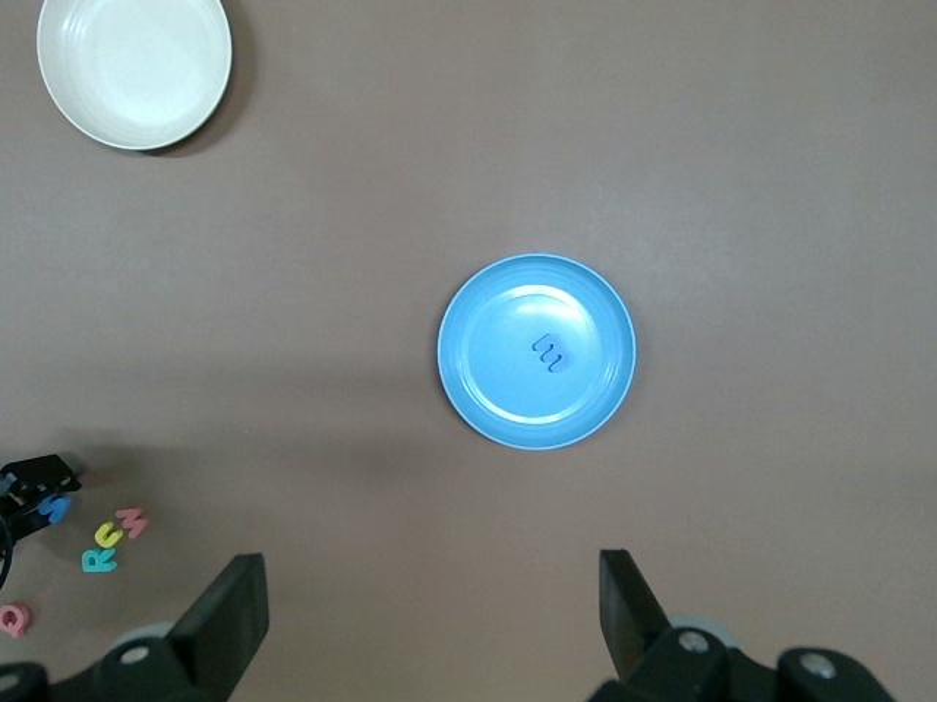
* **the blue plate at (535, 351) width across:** 19.7 cm
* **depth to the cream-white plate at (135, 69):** 58.6 cm
